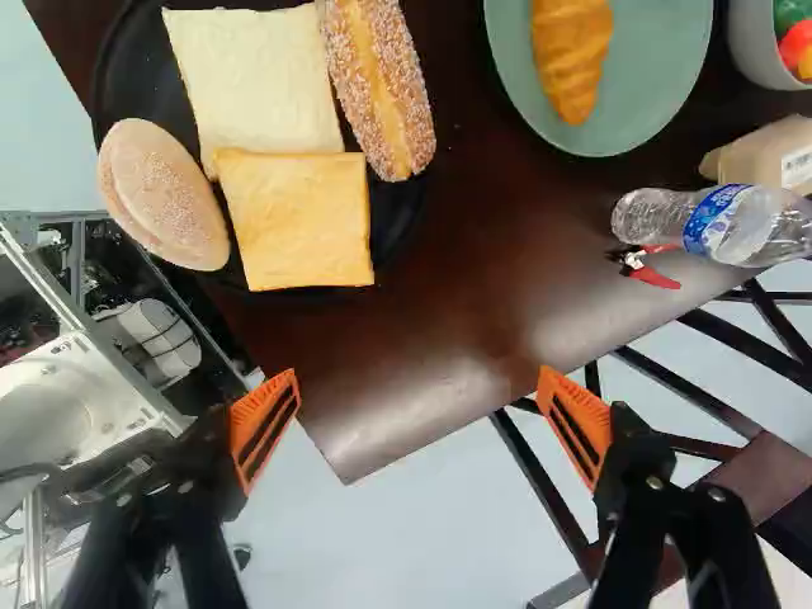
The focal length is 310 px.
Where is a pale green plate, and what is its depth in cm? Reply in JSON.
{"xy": [652, 64], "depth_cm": 30.2}
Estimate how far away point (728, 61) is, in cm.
32.9
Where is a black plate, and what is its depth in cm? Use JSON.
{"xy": [136, 79], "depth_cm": 21.6}
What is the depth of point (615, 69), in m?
0.299
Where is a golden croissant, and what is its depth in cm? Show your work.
Pixel: (571, 28)
Endpoints: (536, 62), (602, 62)
Size in pixels = 602 - 536 = 66 px
True size ≈ 5.6 cm
Depth = focal length · true size / size in pixels = 310 · 5.6 / 66 = 26.3 cm
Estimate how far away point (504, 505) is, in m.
1.531
